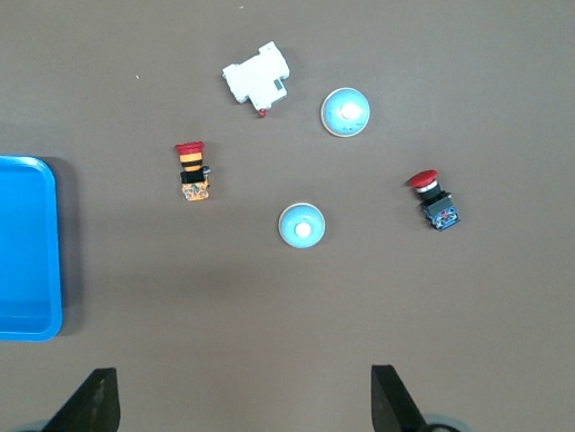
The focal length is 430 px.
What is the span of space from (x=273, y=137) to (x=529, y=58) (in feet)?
1.165

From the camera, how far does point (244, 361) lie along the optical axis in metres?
0.639

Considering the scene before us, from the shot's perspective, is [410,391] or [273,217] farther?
[410,391]

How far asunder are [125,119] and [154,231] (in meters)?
0.159

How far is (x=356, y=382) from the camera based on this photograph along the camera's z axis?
64.6cm

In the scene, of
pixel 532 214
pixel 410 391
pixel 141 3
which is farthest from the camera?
pixel 410 391

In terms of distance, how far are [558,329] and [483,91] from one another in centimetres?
36.0

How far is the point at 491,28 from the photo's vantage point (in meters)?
0.570

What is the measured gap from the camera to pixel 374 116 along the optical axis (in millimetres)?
587

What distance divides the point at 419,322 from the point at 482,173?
22.9cm

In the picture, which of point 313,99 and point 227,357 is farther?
point 227,357

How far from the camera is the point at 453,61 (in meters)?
0.576

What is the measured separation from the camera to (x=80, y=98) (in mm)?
578

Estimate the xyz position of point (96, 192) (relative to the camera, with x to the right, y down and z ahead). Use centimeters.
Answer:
(-27.0, -3.4, 59.7)

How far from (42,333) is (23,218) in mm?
166

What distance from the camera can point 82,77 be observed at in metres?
0.573

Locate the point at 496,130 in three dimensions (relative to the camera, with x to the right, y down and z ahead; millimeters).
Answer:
(283, -115, 590)

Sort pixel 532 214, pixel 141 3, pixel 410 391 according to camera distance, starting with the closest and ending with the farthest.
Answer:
pixel 141 3 < pixel 532 214 < pixel 410 391

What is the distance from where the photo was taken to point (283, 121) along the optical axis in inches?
23.10

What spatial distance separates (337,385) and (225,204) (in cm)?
31.9

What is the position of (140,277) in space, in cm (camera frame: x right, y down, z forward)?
(-21.3, 9.0, 61.7)

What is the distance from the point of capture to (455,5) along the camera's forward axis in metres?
0.565

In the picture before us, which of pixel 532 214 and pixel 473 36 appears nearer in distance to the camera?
pixel 473 36
